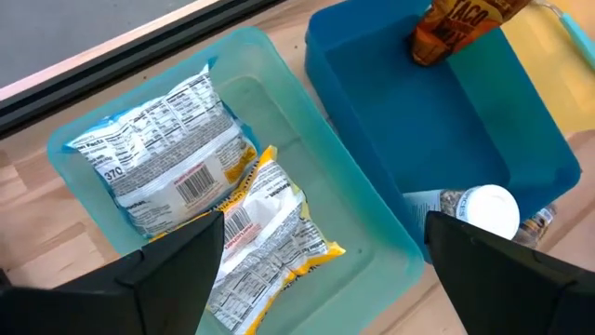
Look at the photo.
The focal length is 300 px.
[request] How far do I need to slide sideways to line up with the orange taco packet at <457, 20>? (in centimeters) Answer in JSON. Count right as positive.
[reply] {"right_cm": 14.2}
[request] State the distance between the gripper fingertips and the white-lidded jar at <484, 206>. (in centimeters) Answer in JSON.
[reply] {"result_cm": 16.4}
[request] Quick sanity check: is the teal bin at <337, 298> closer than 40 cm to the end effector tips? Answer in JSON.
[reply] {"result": true}
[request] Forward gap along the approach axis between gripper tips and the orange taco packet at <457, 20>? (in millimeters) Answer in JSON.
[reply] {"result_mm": 224}
